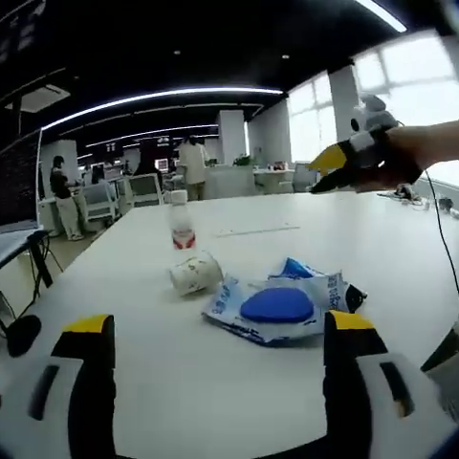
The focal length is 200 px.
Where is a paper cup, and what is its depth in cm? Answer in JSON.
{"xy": [199, 273], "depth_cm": 34.1}
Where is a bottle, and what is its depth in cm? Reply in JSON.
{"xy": [182, 229], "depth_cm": 38.5}
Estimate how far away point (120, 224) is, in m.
0.85
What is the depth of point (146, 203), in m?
2.69
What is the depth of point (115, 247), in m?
0.60
